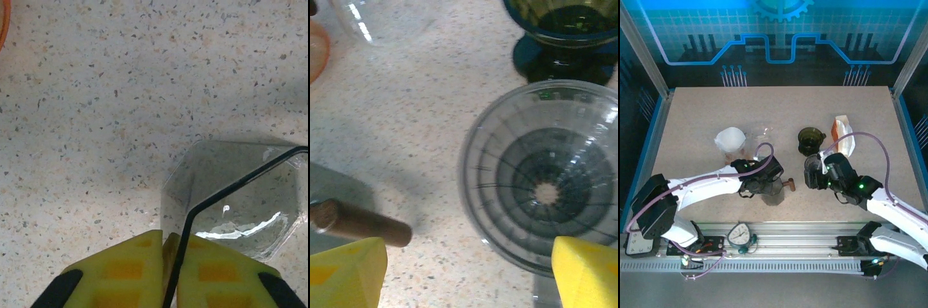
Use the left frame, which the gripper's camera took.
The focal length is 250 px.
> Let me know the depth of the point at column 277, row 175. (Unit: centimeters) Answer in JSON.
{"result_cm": 15.5}
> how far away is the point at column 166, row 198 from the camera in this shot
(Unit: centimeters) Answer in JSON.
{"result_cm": 16.0}
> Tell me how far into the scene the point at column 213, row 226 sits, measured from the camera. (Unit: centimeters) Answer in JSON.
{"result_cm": 16.0}
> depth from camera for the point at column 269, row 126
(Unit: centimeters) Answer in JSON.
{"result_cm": 15.2}
